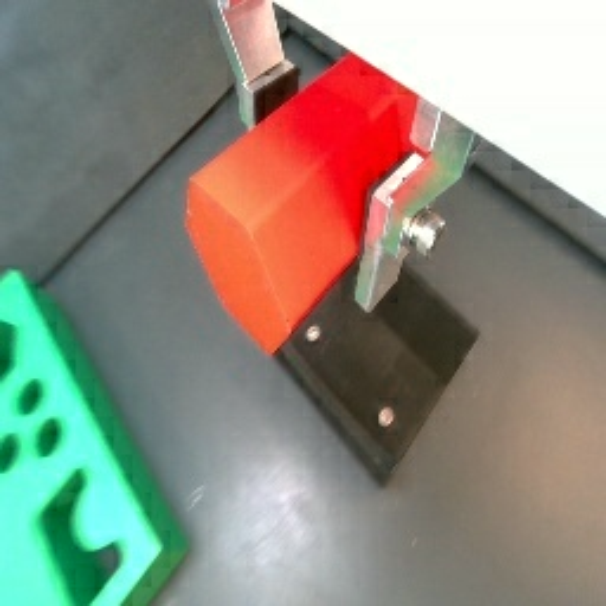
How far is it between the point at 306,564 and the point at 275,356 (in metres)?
0.118

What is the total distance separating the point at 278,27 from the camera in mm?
430

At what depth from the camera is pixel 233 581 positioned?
26.5 cm

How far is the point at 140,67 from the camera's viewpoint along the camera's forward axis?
373mm

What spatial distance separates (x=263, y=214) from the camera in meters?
0.104

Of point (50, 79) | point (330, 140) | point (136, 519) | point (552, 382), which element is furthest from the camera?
point (50, 79)

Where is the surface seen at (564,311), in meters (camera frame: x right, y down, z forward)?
(0.217, 0.004, 0.296)

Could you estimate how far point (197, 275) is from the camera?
1.151 feet

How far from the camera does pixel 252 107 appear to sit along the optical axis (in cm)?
14.6

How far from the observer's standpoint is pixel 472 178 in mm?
347

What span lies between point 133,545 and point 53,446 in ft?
0.330

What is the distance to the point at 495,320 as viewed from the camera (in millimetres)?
301

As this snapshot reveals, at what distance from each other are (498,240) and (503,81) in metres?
0.296

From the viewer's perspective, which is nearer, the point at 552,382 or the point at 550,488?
the point at 550,488

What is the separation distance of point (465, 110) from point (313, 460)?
0.244 metres

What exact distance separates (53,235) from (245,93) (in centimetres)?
30.9

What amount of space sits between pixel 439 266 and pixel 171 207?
0.264m

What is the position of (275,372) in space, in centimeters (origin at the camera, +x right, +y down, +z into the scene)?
(-1.7, 4.2, 31.1)

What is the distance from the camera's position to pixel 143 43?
37.1 cm

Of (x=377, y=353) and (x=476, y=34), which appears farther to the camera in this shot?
(x=377, y=353)

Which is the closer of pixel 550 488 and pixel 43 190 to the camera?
pixel 550 488

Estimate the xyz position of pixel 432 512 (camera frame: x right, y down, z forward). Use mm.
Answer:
(97, 111, 262)

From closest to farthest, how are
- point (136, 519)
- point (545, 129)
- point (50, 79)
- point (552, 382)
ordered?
point (545, 129)
point (136, 519)
point (552, 382)
point (50, 79)
